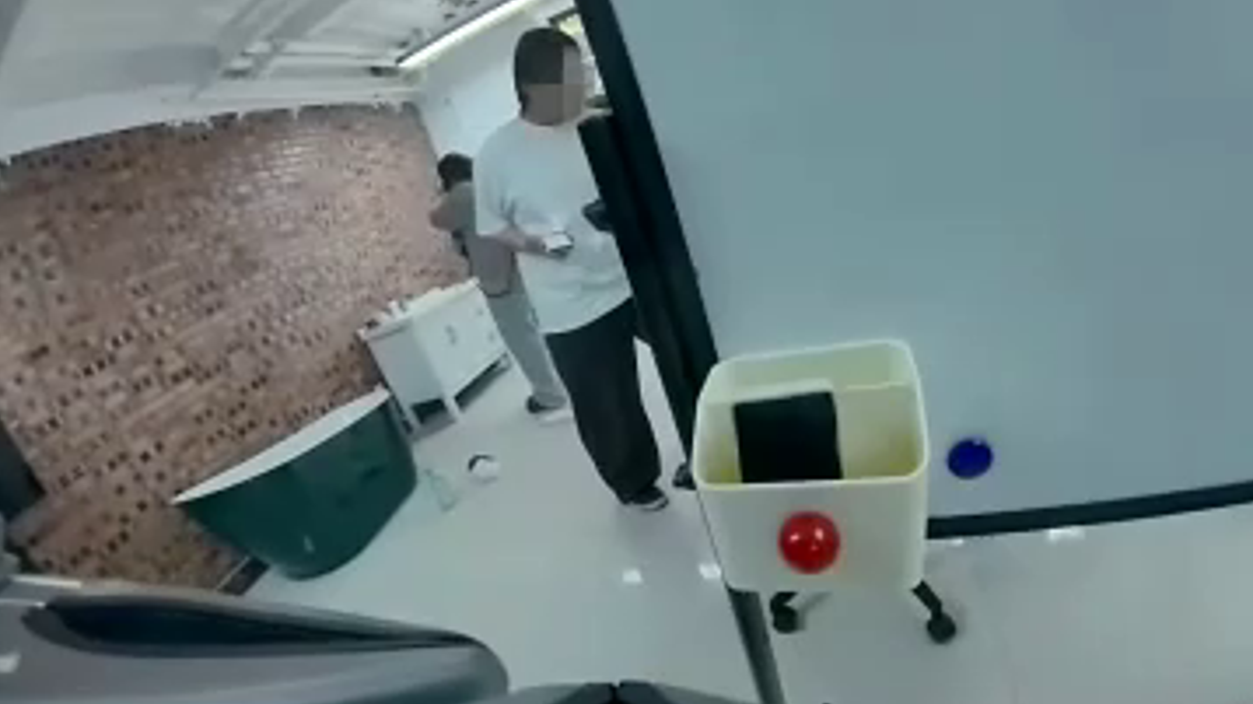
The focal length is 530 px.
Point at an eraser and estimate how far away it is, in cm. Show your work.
Position in the image: (789, 436)
Edge pixels: (740, 446), (837, 432)
Apparent size = sqrt((837 - 740)^2 + (446 - 432)^2) = 98 px
Real size: about 5.5 cm
Distance = focal length * real size / apparent size = 530 * 5.5 / 98 = 29.7 cm
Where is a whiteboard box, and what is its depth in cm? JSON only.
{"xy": [876, 537], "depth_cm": 23.3}
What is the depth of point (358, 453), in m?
2.429
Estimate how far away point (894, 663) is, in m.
1.049
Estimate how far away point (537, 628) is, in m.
1.558
